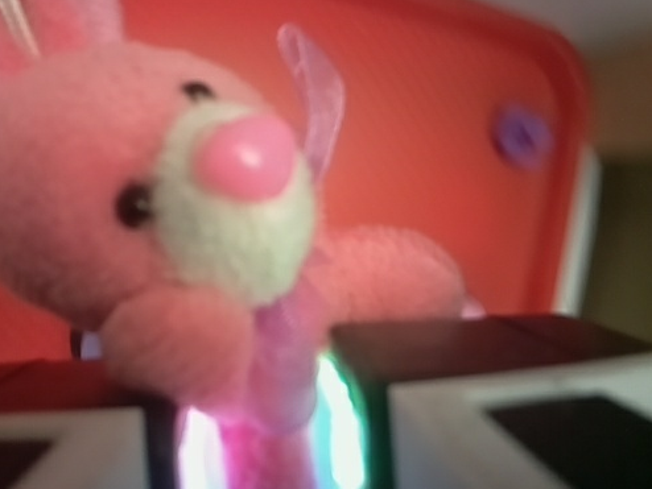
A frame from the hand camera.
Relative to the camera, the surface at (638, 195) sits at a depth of 12.9 inches.
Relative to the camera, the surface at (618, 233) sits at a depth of 13.3 inches.
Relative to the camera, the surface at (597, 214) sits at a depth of 13.4 inches.
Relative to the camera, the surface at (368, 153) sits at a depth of 10.2 inches.
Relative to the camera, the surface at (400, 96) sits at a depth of 10.3 inches.
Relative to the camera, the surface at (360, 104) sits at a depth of 9.9 inches.
